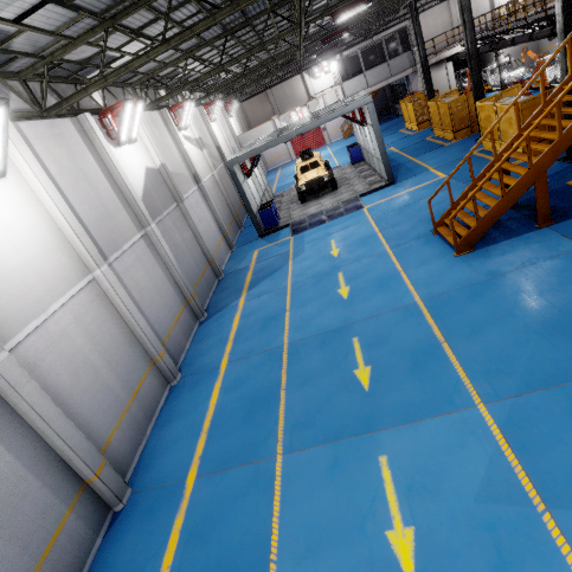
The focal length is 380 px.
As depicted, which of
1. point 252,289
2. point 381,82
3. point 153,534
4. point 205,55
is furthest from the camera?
point 381,82

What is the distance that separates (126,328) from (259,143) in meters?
15.0

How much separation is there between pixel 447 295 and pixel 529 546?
20.6 feet

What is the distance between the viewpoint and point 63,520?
6.70 meters

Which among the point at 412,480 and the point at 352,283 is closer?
the point at 412,480

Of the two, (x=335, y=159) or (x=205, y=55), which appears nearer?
(x=205, y=55)

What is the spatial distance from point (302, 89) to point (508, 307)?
42.1 metres

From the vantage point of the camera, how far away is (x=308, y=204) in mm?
23790

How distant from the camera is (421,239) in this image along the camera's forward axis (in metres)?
13.6

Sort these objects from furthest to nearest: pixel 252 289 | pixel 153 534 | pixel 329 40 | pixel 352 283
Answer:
1. pixel 329 40
2. pixel 252 289
3. pixel 352 283
4. pixel 153 534

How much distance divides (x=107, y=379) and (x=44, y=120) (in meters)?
7.26

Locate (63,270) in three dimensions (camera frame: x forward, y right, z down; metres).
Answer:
(9.04, -5.37, -0.35)

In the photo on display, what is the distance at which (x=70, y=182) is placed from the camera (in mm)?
10515

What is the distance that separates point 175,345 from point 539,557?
423 inches

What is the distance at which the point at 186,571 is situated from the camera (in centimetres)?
604

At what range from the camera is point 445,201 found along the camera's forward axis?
15722 mm

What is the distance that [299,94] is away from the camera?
4434 centimetres

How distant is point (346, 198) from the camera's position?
70.4 feet

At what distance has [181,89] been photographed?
16937mm

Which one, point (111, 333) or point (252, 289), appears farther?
point (252, 289)

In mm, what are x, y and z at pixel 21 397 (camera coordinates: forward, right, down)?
(6607, -4766, 2018)

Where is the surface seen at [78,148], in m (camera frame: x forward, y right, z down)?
(11.48, -6.23, -4.08)

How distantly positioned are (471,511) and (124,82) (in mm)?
18361
